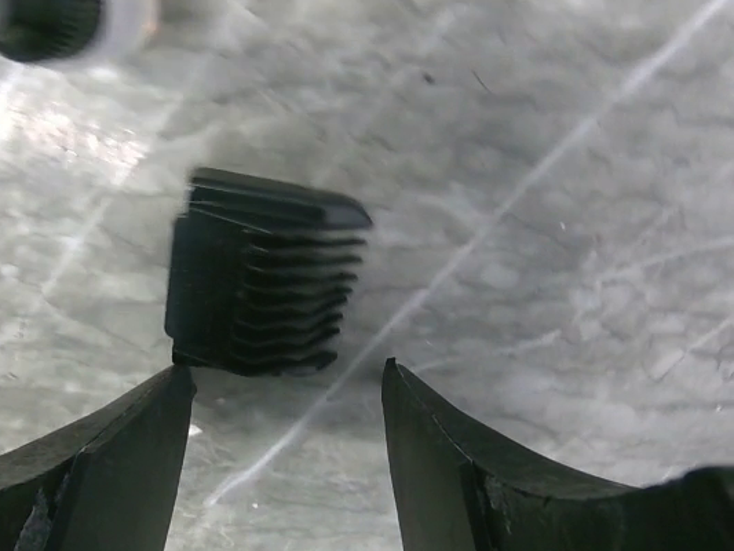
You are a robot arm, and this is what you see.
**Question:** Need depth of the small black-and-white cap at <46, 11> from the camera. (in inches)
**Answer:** Maybe 2.7 inches.

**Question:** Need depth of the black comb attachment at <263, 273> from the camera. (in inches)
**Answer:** Maybe 4.8 inches.

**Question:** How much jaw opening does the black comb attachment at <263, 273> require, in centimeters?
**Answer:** 4.5 centimeters, roughly.

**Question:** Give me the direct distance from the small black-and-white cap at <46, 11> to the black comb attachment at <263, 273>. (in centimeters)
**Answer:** About 6.5 centimeters apart.

